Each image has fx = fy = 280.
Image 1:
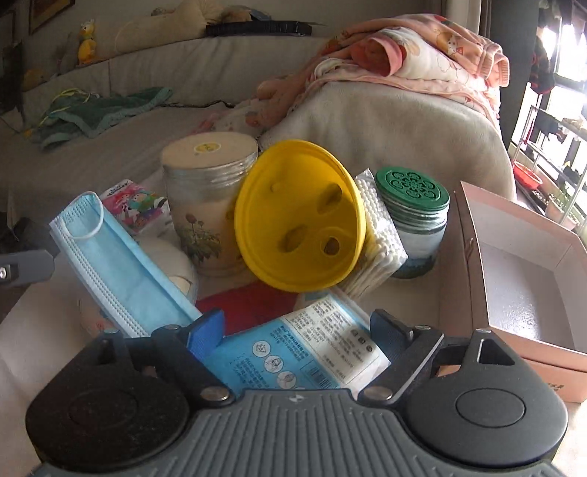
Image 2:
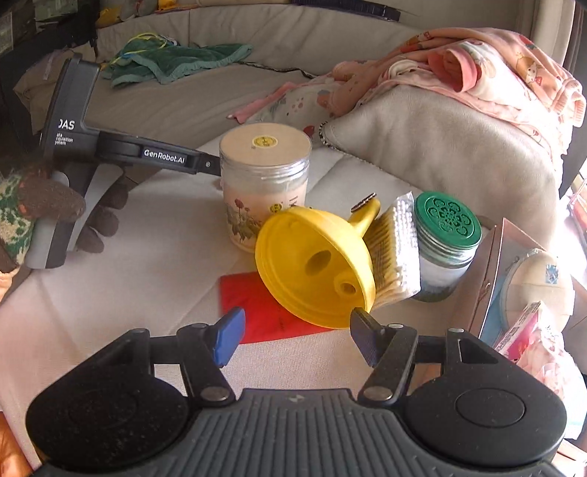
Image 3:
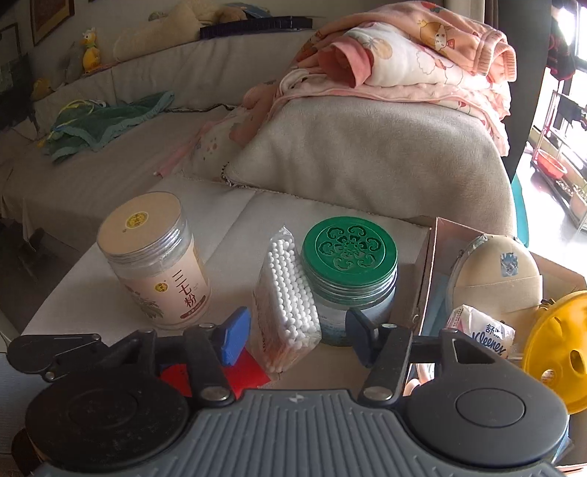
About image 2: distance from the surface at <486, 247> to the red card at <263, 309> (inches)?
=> Somewhere around 9.1 in.
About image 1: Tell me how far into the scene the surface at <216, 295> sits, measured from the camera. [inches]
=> 8.3 in or so.
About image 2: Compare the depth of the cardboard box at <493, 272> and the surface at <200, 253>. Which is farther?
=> The surface at <200, 253>, it's more distant.
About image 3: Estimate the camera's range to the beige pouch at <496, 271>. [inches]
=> 6.9 in, roughly.
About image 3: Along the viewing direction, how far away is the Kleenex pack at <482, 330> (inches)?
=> Its depth is about 6.0 in.
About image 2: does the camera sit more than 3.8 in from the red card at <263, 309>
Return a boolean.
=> True
